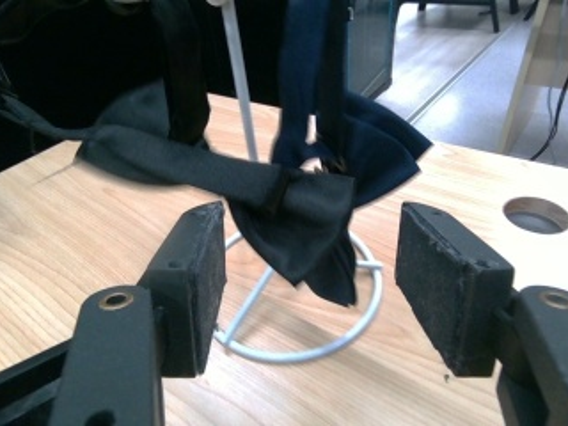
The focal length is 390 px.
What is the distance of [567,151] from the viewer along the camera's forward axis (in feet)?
4.919

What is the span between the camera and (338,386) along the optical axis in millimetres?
227

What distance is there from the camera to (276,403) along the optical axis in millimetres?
222

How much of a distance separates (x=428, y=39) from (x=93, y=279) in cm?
294.4

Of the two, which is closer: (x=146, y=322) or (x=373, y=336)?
(x=146, y=322)

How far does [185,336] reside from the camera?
7.3cm

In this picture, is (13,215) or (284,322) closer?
(284,322)

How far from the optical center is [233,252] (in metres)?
0.321

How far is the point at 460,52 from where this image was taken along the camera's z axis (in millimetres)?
2445

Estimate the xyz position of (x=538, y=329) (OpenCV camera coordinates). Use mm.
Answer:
(40, 18, 61)

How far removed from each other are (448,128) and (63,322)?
1771 mm

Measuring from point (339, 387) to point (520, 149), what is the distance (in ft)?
5.239

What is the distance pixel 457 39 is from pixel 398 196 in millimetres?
2772

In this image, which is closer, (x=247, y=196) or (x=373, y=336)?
(x=247, y=196)

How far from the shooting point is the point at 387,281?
0.927ft

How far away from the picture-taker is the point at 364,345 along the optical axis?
0.245 m

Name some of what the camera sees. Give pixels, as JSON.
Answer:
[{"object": "base ring", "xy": [323, 341]}, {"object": "black bow tie", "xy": [297, 208]}]

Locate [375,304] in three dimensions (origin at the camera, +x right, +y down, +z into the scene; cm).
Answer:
(6.2, 6.2, 26.3)
